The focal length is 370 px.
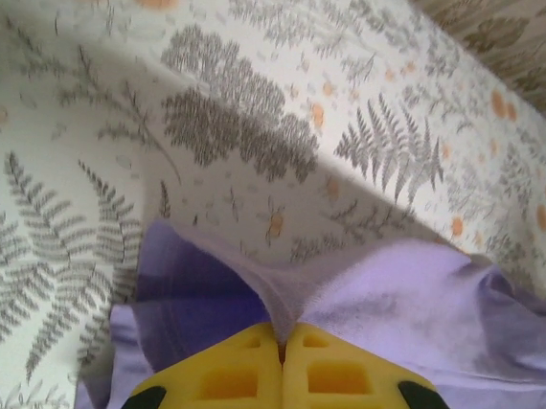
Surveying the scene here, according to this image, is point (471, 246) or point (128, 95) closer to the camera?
point (128, 95)

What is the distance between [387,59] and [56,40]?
281mm

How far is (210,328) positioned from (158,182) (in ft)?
0.282

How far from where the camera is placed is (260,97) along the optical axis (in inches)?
10.28

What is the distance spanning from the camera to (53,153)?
182 mm

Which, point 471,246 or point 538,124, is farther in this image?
point 538,124

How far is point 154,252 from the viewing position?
0.665 ft

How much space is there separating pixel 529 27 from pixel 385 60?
23.4 centimetres

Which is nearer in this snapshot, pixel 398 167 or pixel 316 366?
pixel 316 366

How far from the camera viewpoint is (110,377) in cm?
18.3

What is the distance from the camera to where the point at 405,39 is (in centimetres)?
37.9

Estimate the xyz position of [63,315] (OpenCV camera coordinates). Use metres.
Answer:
(-0.100, 0.053, 0.176)

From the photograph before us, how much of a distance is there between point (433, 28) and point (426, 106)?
0.102m

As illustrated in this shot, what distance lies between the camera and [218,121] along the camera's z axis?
23.9cm

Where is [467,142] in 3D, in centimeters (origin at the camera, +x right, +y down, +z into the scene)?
(22.6, -7.2, 42.8)

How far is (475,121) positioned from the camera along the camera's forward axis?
44.6 cm

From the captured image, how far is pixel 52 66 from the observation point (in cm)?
18.7
